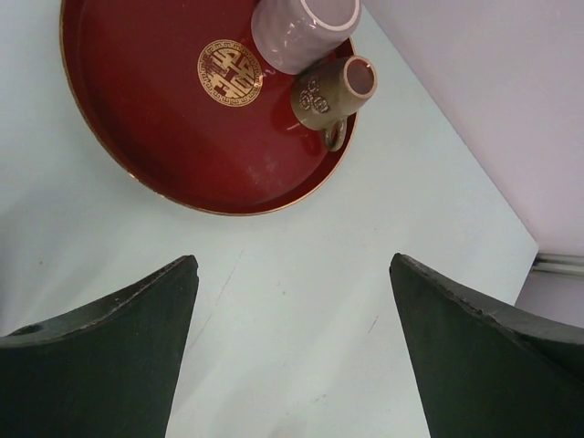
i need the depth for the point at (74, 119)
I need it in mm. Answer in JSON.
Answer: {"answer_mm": 304}
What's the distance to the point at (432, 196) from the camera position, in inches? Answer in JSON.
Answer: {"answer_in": 20.0}
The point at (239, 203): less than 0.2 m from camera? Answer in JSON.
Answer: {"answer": false}
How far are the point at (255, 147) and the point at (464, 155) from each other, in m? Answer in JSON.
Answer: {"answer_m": 0.339}
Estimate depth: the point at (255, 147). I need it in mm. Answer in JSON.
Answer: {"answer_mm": 380}
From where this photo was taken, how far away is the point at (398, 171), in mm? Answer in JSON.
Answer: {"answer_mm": 478}
